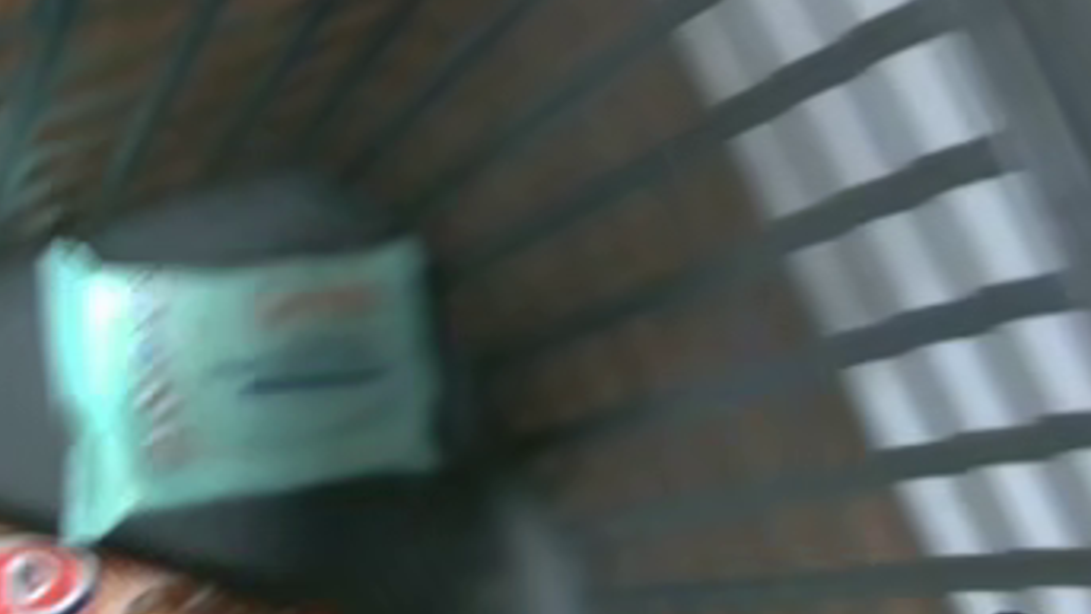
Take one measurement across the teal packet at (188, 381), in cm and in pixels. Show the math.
True size ≈ 13.5 cm
Edges: (52, 394), (432, 360)
Apparent size = √((432 − 52)² + (394 − 360)²) = 382 px
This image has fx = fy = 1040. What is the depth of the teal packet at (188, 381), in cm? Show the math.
Distance from the camera = focal length × true size / apparent size = 1040 × 13.5 / 382 = 36.8 cm
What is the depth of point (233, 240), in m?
0.364
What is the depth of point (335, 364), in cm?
37.1
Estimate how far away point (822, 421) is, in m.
0.291
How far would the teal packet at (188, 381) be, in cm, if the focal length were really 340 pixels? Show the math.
Distance from the camera = focal length × true size / apparent size = 340 × 13.5 / 382 = 12.0 cm
